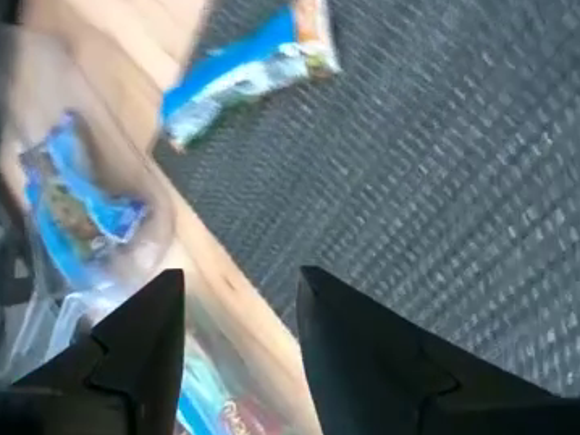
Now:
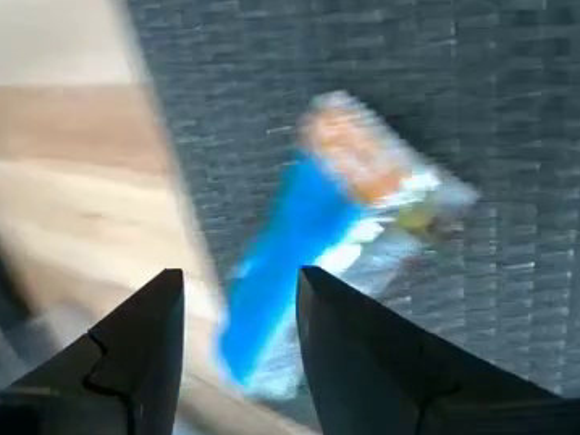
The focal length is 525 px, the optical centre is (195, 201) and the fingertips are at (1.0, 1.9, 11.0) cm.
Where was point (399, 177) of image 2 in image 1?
[319, 41]
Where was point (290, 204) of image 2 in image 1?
[265, 28]
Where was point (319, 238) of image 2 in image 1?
[271, 51]
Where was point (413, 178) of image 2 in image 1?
[322, 40]
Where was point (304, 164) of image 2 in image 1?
[285, 14]
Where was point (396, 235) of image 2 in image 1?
[301, 66]
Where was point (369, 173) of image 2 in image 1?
[309, 32]
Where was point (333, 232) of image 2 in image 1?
[278, 46]
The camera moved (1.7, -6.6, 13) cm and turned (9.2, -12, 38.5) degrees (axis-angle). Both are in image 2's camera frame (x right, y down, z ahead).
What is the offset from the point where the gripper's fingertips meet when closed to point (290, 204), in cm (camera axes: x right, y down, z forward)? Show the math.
Match in image 1: (265, 28)
Lens distortion: small
With the camera's turn undone = (265, 28) rotated by (-9.2, 12, -38.5) degrees = (271, 68)
Shift in y = 68 - 204 = -136 px
Pixels from centre = 68 - 201 = -133 px
Depth = (focal length × move down - pixels from centre × move ahead) / shift = (525 × (-6.6) - (-133) × 13) / (-136) = (-3465 - (-1729)) / (-136) = -1736 / (-136) = 12.8 cm
Right of the camera = (x - centre x) × depth / focal length = (290 - 195) × 12.8 / 525 = 2.3 cm
Down from the camera = (y - centre y) × depth / focal length = (204 - 201) × 12.8 / 525 = 0.1 cm
Offset = (right, down, depth) - fingertips = (2.3, 0.1, 12.8) - (1.0, 1.9, 11.0) = (1.3, -1.8, 1.8) cm
If I closed now, would that point be between the fingertips? no
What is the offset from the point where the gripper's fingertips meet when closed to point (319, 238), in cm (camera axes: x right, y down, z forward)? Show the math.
Match in image 1: (271, 51)
Lens distortion: small
With the camera's turn undone = (271, 51) rotated by (-9.2, 12, -38.5) degrees = (290, 80)
Shift in y = 80 - 238 = -158 px
Pixels from centre = 80 - 201 = -121 px
Depth = (focal length × move down - pixels from centre × move ahead) / shift = (525 × (-6.6) - (-121) × 13) / (-158) = (-3465 - (-1573)) / (-158) = -1892 / (-158) = 12.0 cm
Right of the camera = (x - centre x) × depth / focal length = (319 - 195) × 12.0 / 525 = 2.8 cm
Down from the camera = (y - centre y) × depth / focal length = (238 - 201) × 12.0 / 525 = 0.8 cm
Offset = (right, down, depth) - fingertips = (2.8, 0.8, 12.0) - (1.0, 1.9, 11.0) = (1.8, -1.1, 1.0) cm
If I closed now, would that point be between the fingertips? maybe
